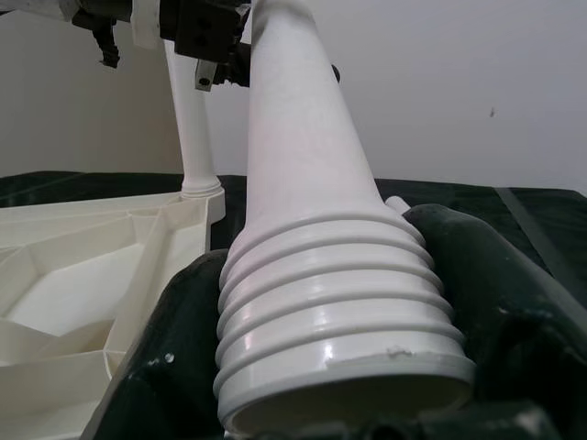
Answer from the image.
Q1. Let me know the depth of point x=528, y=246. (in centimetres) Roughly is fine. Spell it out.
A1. forty-four centimetres

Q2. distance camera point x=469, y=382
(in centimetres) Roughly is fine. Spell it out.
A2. six centimetres

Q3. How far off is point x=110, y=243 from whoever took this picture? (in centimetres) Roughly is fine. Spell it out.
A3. thirty-seven centimetres

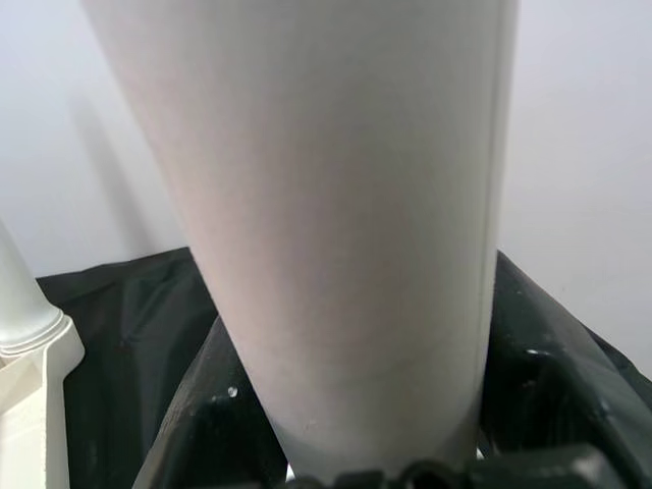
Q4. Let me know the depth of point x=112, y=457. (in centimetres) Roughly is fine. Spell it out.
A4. twenty-six centimetres

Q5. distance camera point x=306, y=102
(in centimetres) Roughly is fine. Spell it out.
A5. five centimetres

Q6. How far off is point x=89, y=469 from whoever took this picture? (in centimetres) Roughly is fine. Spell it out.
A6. twenty-six centimetres

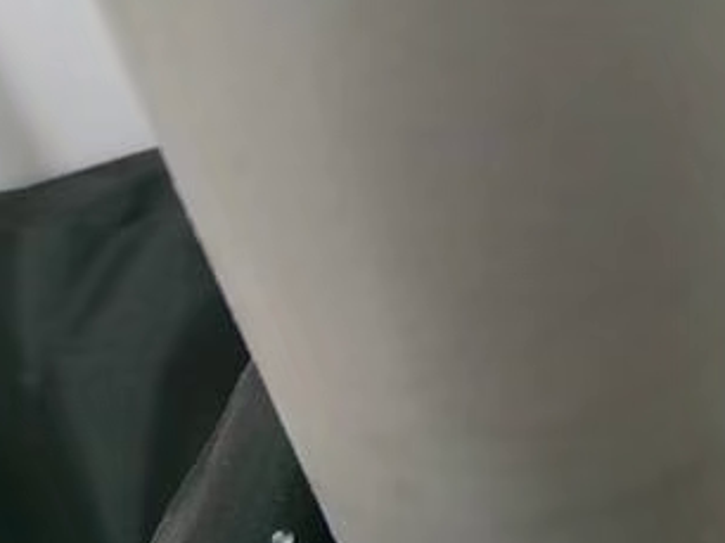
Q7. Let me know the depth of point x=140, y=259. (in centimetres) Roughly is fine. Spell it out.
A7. forty-six centimetres

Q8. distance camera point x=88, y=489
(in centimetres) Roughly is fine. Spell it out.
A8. thirty-two centimetres

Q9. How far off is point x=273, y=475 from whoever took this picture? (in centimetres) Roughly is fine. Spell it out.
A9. seven centimetres

